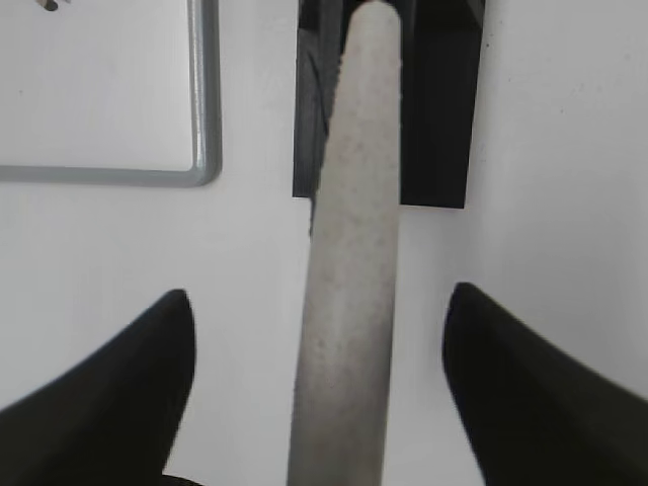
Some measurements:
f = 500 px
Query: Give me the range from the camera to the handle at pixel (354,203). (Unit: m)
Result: about 0.09 metres
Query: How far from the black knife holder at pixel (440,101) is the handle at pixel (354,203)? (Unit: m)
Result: about 0.14 metres
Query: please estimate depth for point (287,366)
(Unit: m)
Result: about 0.25 metres
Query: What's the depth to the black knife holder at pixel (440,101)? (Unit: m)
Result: about 0.21 metres
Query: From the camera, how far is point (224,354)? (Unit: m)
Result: about 0.25 metres
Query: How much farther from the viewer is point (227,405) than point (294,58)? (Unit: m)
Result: about 0.04 metres
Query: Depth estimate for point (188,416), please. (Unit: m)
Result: about 0.26 metres
